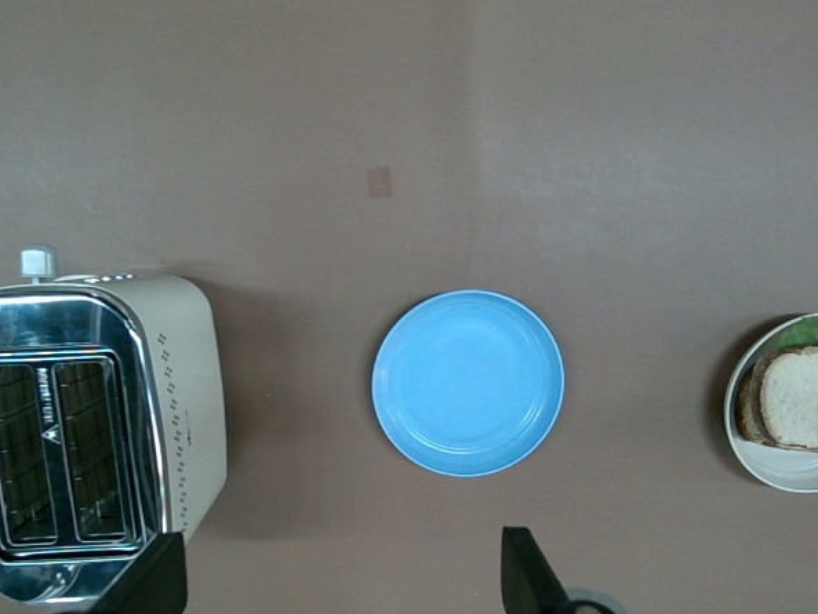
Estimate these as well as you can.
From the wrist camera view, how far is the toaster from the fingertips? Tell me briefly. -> 12.9 inches, roughly.
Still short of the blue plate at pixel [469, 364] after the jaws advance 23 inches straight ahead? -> No.
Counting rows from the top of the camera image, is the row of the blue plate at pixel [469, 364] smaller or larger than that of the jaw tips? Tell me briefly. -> The row number is smaller for the blue plate at pixel [469, 364].
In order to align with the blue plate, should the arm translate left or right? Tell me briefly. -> Going by the photo, right.
